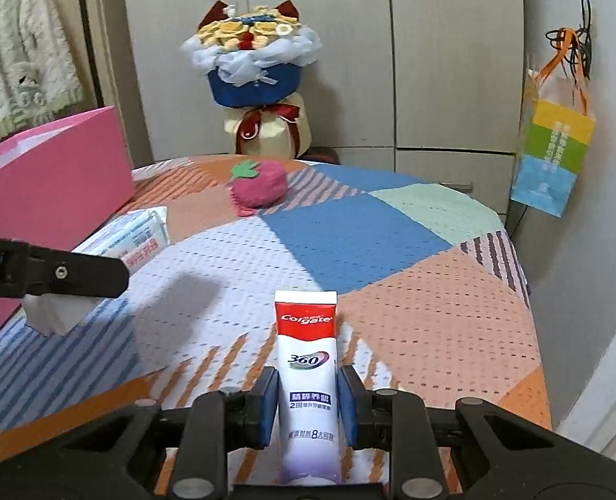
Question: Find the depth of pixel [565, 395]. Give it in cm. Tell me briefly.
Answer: Pixel [565, 395] sits 56.7 centimeters from the camera.

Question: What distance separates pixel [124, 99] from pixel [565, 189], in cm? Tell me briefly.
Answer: The distance of pixel [124, 99] from pixel [565, 189] is about 129.3 centimeters.

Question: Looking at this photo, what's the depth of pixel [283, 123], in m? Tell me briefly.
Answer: In this image, the depth of pixel [283, 123] is roughly 0.809 meters.

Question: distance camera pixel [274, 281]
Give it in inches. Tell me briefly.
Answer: The estimated depth of pixel [274, 281] from the camera is 10.5 inches.

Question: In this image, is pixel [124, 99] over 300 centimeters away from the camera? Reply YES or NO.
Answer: NO

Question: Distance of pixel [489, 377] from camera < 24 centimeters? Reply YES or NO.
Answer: YES

